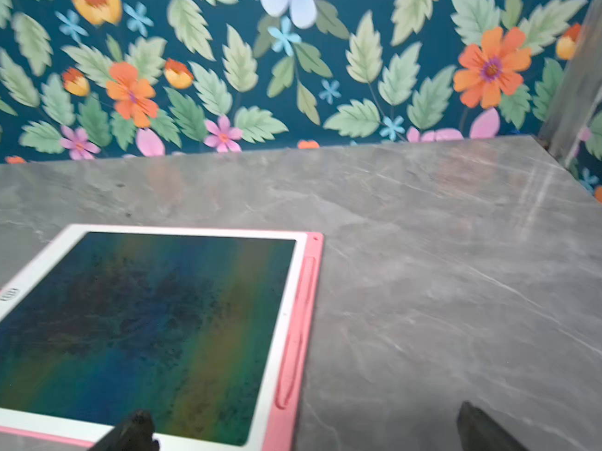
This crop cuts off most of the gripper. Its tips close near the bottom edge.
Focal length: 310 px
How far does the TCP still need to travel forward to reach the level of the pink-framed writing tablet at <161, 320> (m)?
0.136 metres
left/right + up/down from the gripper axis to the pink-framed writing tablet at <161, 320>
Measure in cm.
left by 10.2 centimetres, down by 6.8 centimetres
